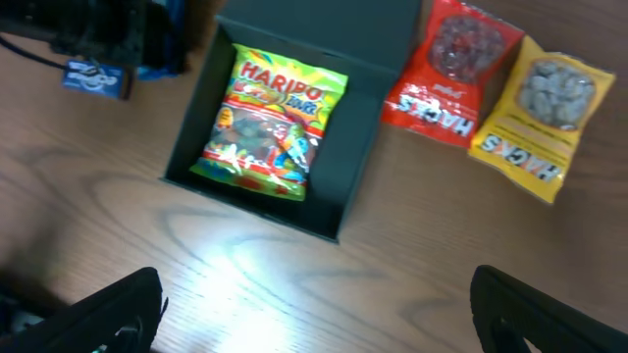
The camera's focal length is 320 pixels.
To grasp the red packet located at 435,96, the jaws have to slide right.
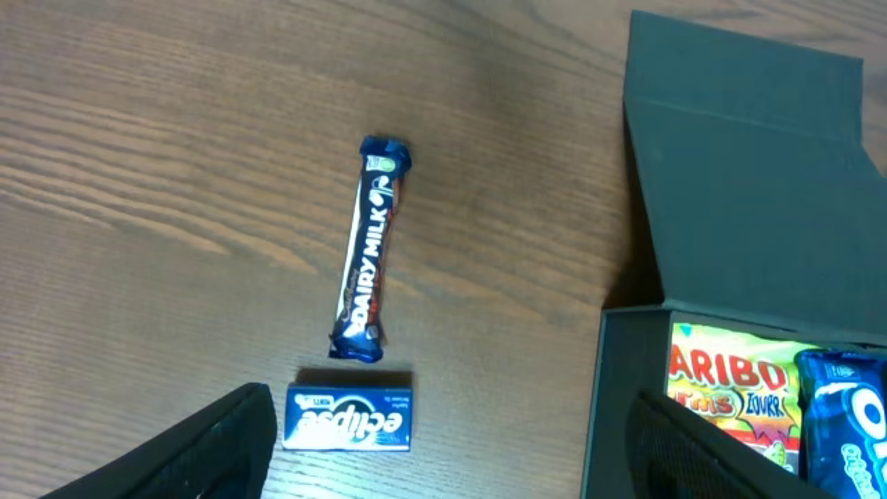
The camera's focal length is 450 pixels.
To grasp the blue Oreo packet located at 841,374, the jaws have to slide right.
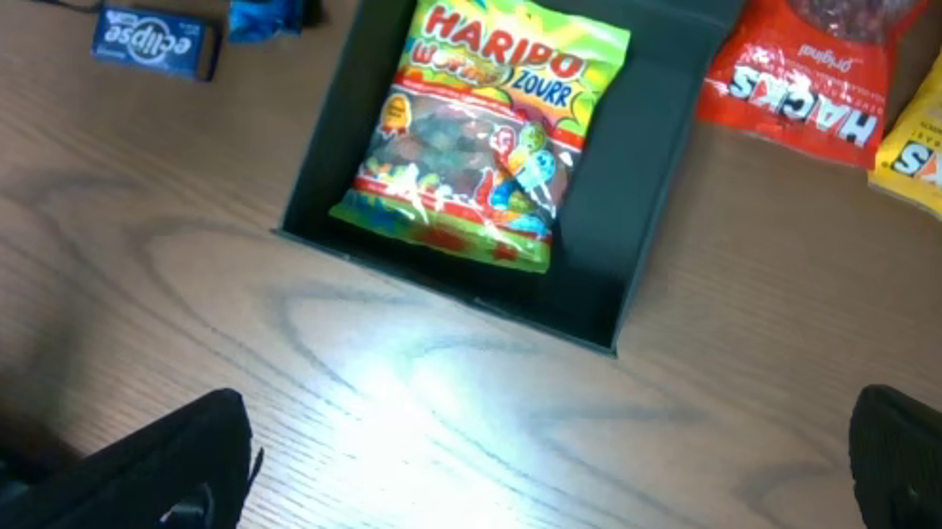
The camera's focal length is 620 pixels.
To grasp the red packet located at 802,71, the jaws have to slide right.
